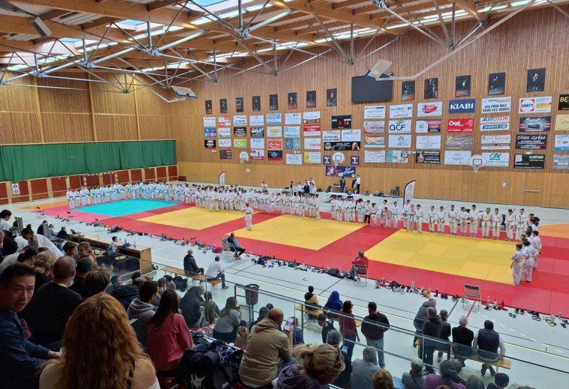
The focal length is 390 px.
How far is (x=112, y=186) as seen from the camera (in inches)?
1156

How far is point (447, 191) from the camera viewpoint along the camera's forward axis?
81.6ft

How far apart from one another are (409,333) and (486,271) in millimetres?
9057

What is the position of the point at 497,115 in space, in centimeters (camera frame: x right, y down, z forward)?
(1228, -455, 2261)

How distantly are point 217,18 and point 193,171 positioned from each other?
2495 centimetres

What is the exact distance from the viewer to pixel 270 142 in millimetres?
31922

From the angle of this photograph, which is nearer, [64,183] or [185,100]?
[64,183]

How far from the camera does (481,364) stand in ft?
15.8

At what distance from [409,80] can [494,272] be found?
1577 cm

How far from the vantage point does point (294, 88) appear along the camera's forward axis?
30.3 metres

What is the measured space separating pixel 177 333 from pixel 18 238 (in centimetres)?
600

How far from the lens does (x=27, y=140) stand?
28.5 metres

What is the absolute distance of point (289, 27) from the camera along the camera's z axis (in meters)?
22.4

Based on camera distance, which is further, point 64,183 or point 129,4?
point 64,183

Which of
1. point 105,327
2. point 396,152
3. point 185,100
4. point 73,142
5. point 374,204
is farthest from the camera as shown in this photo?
point 185,100

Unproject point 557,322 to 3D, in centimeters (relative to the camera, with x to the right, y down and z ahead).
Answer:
(665, 311, 956)

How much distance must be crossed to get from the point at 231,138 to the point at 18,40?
55.4 ft

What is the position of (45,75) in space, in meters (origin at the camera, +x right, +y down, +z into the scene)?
(-14.41, -7.18, 23.73)

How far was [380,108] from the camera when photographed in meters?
26.4

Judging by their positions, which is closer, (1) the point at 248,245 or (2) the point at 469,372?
(2) the point at 469,372

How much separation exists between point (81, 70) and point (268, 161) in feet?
52.0

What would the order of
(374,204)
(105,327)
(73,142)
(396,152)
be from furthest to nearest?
(73,142) → (396,152) → (374,204) → (105,327)

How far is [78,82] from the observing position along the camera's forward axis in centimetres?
3177
